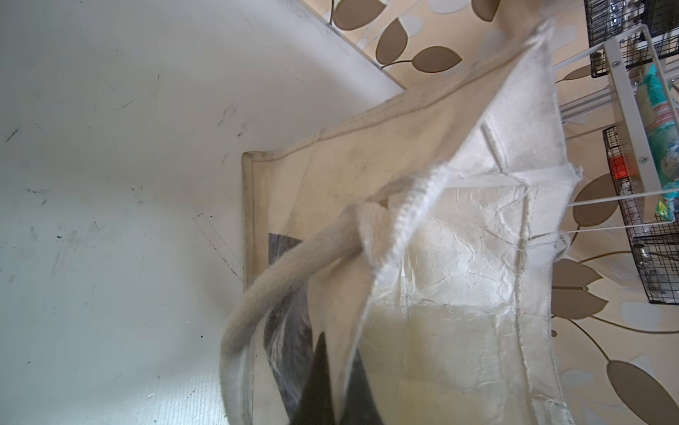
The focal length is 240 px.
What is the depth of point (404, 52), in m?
0.55
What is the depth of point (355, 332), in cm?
7.4
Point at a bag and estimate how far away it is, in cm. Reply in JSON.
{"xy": [404, 242], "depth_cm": 6.9}
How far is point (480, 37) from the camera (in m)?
0.51
